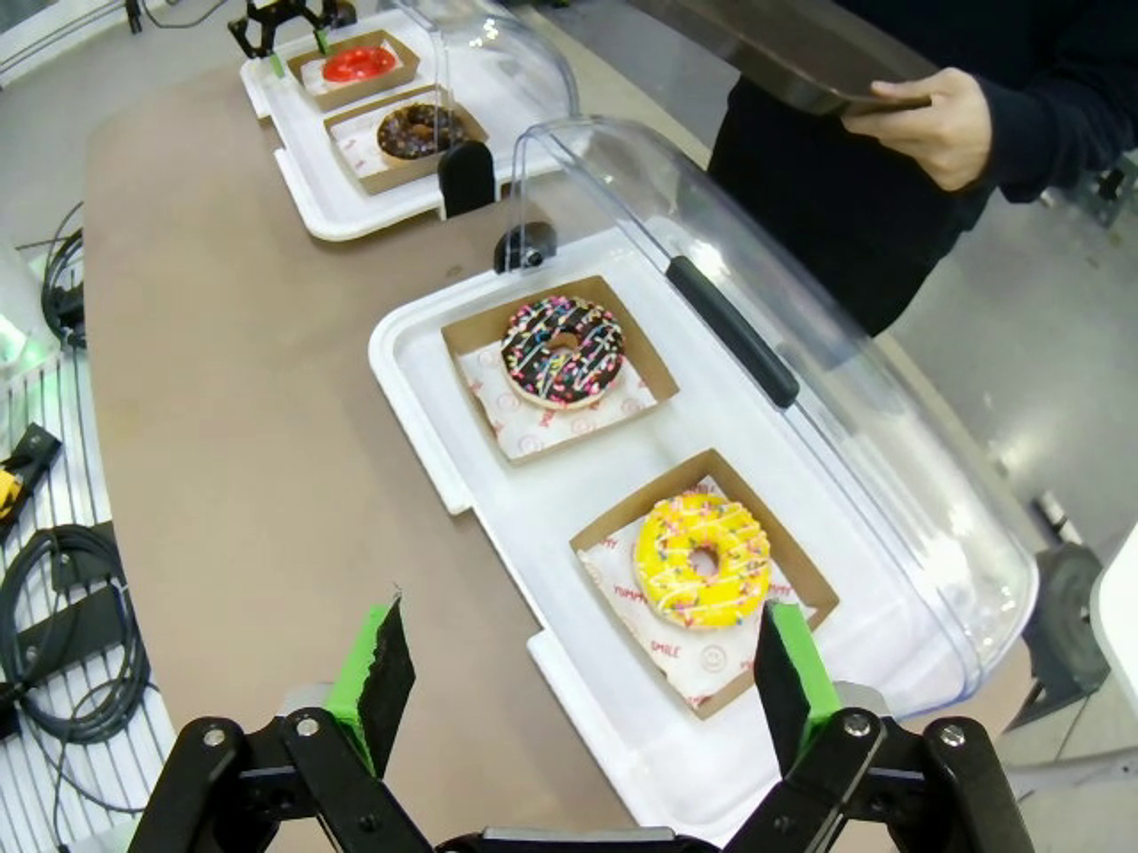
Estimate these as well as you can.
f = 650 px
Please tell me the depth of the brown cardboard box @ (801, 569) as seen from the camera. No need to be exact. 42 centimetres
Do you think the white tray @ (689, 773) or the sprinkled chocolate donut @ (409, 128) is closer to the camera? The white tray
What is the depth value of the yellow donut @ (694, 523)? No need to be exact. 42 centimetres
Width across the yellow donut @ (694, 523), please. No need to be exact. 9 centimetres
